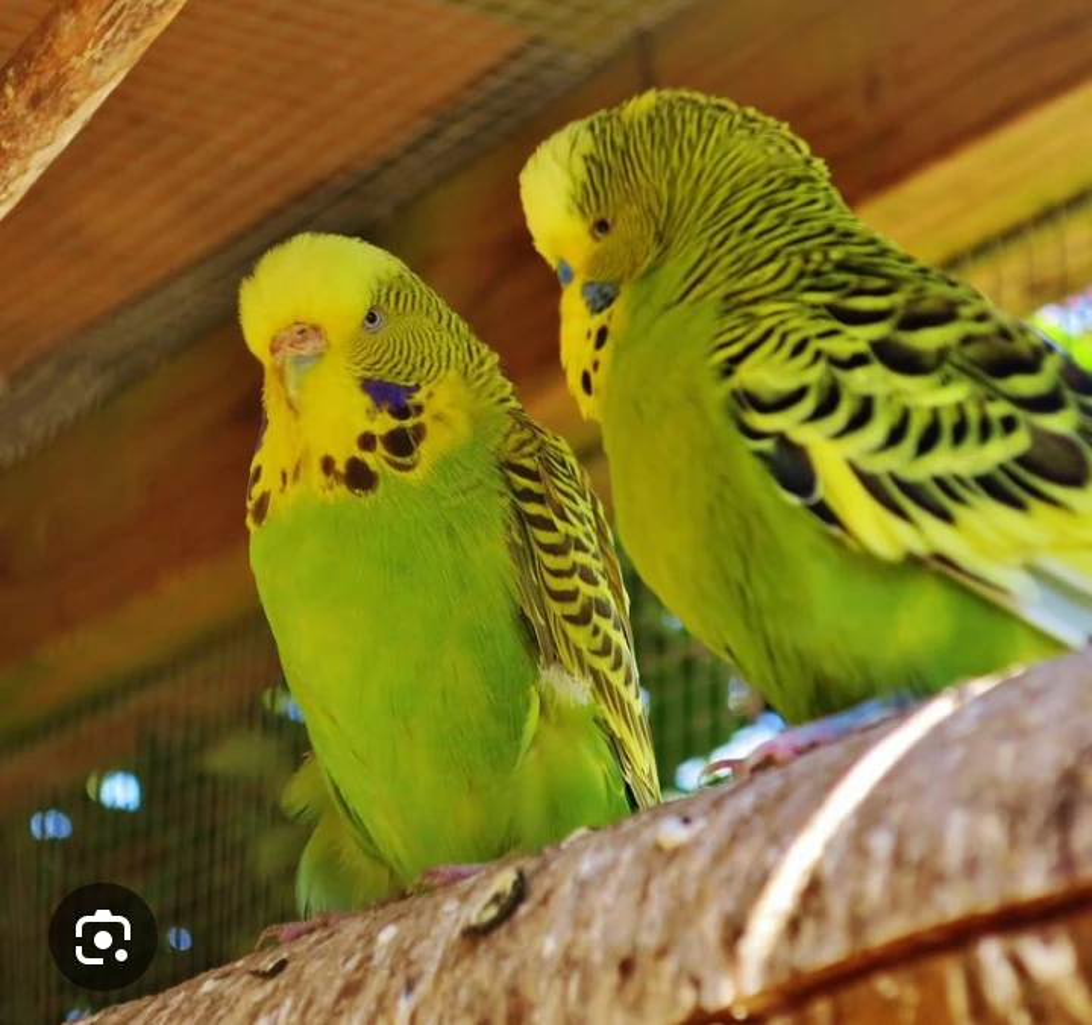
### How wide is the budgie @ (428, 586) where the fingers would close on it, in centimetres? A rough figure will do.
6 centimetres

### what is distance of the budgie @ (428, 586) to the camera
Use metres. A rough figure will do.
0.46 metres

